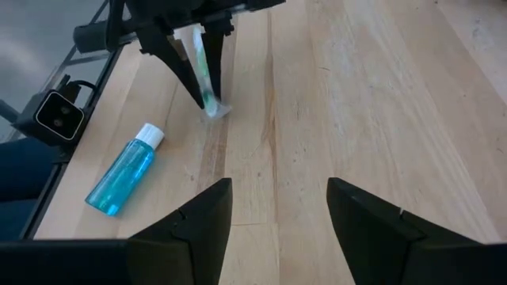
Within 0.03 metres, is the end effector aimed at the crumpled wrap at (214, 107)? No.
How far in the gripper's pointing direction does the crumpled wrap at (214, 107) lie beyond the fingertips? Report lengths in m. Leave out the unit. 0.163
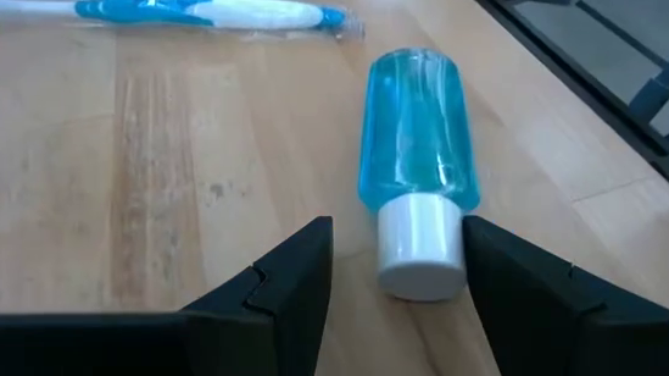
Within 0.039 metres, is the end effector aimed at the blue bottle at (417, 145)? Yes.
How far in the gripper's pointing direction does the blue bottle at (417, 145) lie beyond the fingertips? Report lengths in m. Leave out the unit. 0.012
